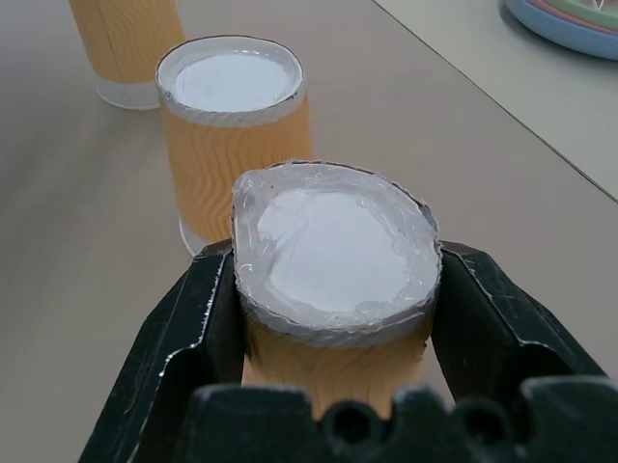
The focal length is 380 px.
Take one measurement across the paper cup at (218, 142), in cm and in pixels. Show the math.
Real size ~ 6.1 cm
Opposite edges: (168, 151), (309, 128)
Size in pixels = sqrt((309 - 168)**2 + (151 - 128)**2) = 143 px
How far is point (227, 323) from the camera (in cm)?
7.2
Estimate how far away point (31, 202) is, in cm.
19.8
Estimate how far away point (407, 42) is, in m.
0.33
